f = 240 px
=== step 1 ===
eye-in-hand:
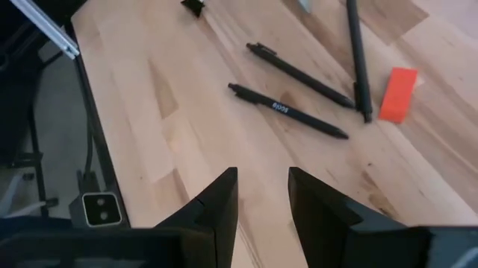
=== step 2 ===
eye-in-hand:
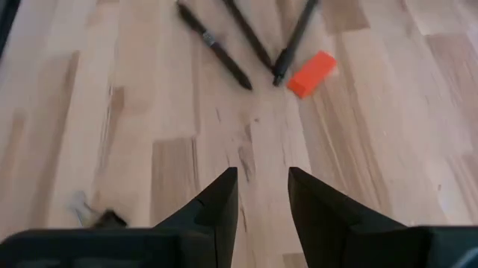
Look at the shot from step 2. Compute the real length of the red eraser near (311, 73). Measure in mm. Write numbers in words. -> Fifty millimetres.
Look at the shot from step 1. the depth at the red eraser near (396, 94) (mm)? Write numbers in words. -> Two hundred six millimetres.
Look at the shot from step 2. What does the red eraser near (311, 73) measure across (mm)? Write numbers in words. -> Twenty-two millimetres.
